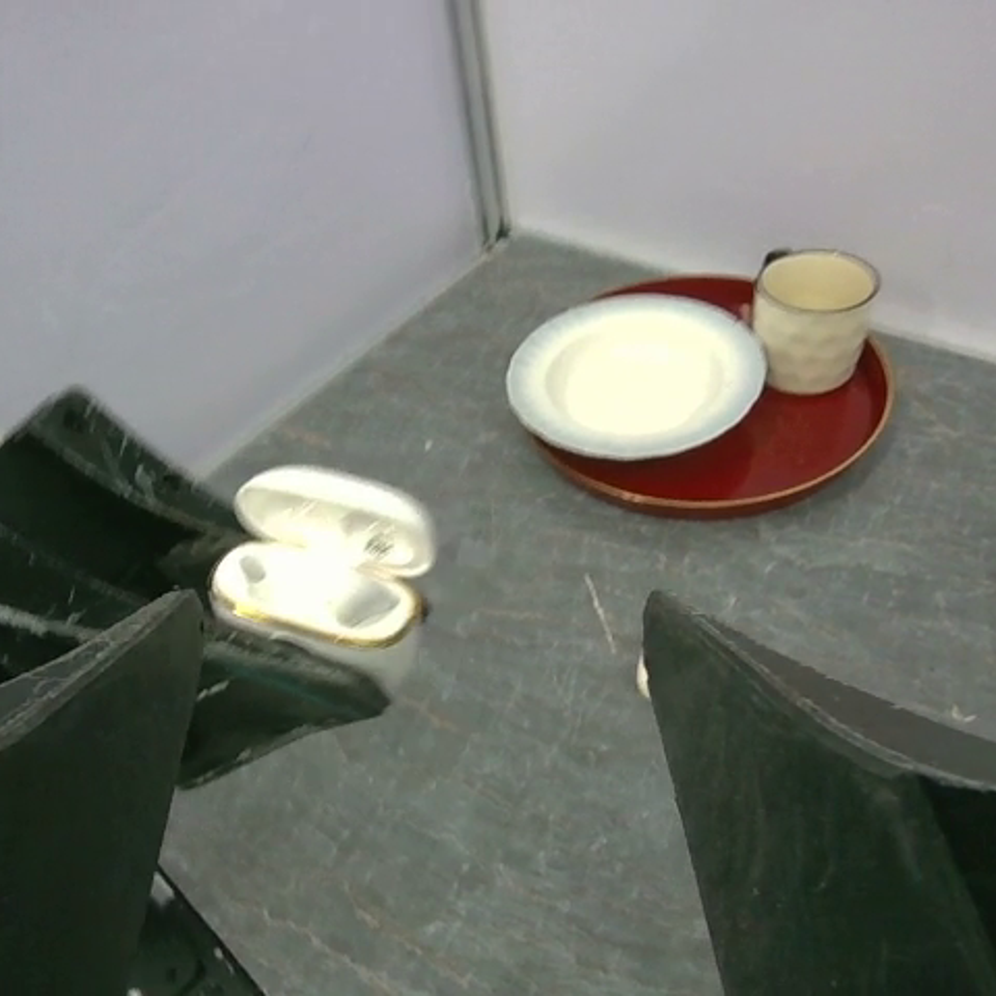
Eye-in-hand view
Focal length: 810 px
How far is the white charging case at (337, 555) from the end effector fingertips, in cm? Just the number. 6.3
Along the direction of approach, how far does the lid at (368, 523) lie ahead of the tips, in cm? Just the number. 4.5
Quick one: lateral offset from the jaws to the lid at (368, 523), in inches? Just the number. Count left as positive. 0.5
